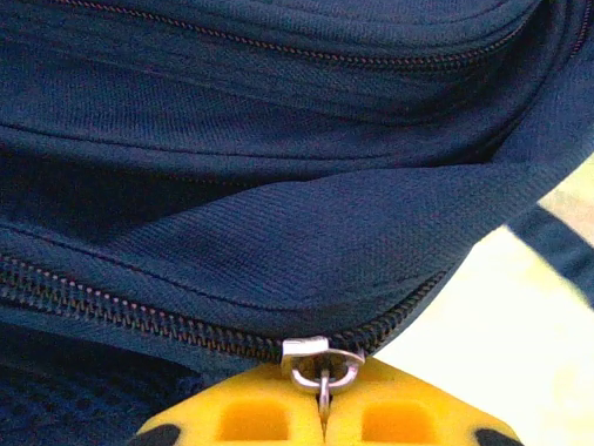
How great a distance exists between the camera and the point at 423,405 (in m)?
0.070

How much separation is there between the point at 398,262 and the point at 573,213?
203mm

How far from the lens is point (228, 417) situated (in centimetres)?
7.1

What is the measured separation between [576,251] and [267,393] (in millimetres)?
220

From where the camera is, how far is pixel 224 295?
8.4cm

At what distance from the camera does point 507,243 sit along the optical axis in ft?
0.740

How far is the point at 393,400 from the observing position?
0.071 m

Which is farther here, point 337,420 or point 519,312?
point 519,312

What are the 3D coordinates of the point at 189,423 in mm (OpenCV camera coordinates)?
(-15, 28, 66)

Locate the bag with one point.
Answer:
(297, 100)

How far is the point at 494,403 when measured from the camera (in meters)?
0.210

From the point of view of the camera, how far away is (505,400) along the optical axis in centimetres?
21.1

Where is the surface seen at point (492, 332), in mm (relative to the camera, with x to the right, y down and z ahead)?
(93, 52, 216)

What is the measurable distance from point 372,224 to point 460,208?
1.8 centimetres

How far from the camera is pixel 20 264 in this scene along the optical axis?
0.296 ft

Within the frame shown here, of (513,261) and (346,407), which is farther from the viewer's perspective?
(513,261)

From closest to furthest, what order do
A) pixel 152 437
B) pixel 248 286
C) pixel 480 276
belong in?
pixel 152 437 → pixel 248 286 → pixel 480 276

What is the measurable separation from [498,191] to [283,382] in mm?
55
